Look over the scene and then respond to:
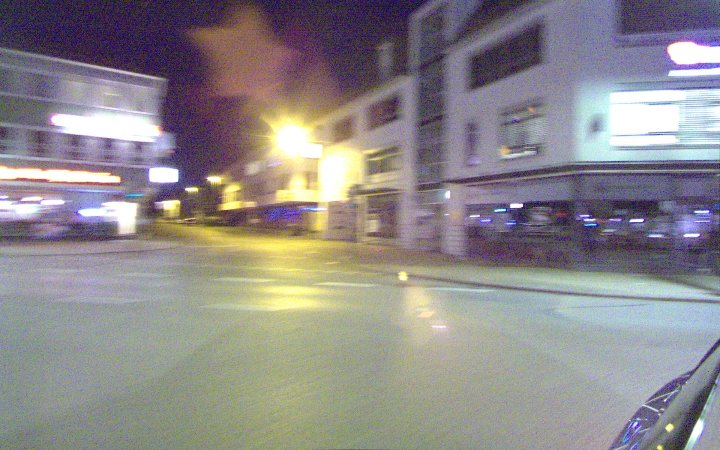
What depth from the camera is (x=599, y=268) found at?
43.6 feet

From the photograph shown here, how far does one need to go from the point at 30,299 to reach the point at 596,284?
1316cm

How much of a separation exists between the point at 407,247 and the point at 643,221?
14487 millimetres

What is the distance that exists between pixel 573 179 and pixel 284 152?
32.4 metres

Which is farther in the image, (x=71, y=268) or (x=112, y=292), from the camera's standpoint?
(x=71, y=268)

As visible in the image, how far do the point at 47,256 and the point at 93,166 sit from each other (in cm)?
916

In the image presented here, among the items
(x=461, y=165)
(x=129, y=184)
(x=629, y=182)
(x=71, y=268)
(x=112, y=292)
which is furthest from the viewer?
(x=129, y=184)

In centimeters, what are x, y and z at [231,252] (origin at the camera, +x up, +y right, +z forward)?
(-154, -616, 1856)

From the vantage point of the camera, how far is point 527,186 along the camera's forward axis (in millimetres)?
15242

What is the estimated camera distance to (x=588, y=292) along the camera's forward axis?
30.6 ft

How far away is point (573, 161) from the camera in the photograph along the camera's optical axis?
1205cm

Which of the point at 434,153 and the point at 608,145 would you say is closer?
the point at 608,145

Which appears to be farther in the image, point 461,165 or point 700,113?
point 461,165

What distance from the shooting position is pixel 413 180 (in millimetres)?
21582

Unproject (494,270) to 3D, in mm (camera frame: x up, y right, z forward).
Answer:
(-1646, 4785, 12815)

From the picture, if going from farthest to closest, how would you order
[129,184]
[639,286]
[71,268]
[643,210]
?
[643,210] > [129,184] > [71,268] > [639,286]

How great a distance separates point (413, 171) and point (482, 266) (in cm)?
881

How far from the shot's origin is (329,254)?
18.9m

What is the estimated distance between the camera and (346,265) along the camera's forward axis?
14.3 metres

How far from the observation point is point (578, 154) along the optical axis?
13436 millimetres

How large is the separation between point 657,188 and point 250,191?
49833 mm

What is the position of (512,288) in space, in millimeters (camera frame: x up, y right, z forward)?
(-1718, 4140, 9830)

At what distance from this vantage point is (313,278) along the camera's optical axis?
431 inches
